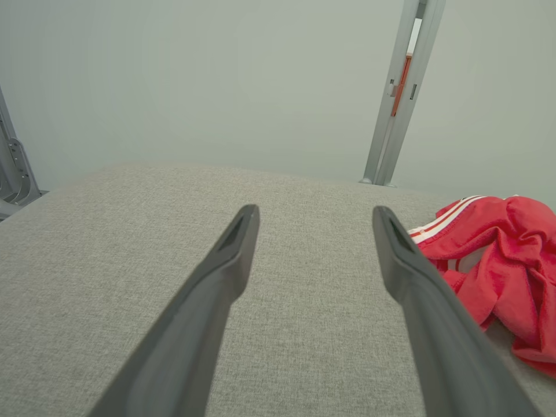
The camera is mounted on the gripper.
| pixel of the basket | No basket visible |
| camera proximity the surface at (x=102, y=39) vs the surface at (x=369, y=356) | surface at (x=369, y=356) |
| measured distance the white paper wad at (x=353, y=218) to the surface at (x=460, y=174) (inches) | No white paper wad in this image |
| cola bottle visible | No |
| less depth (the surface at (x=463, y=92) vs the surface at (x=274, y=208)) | surface at (x=274, y=208) |
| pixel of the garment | (x=521, y=277) |
